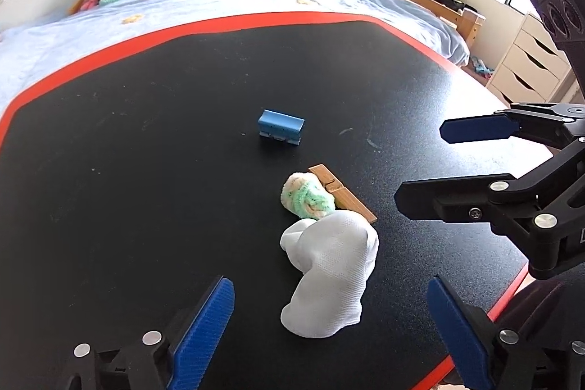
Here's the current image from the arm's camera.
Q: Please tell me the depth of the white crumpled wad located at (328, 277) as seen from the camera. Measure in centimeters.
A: 10.8 cm
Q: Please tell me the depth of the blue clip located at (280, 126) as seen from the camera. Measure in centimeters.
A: 18.8 cm
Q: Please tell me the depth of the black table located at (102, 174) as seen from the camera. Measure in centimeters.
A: 15.5 cm
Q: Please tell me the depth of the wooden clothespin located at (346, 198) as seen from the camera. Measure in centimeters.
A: 17.3 cm
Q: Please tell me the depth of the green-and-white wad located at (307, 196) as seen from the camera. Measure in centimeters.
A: 16.1 cm
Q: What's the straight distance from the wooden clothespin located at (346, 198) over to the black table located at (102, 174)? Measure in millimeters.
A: 182 mm
